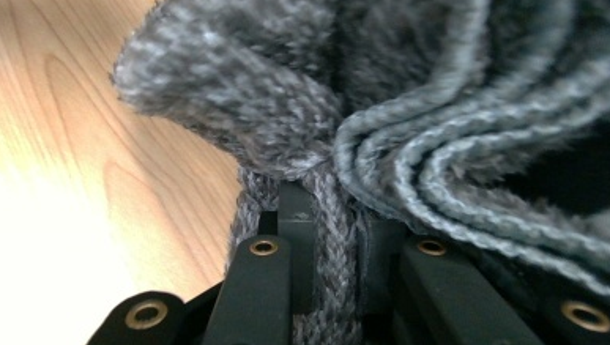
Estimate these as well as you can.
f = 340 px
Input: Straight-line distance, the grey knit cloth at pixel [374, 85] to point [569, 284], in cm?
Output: 5 cm
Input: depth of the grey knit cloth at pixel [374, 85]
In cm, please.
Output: 8 cm
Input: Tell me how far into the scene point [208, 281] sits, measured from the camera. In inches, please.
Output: 5 in
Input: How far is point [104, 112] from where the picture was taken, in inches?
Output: 5 in
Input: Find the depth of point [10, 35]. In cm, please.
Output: 15 cm
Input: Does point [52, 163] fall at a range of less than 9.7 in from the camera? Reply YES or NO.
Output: YES
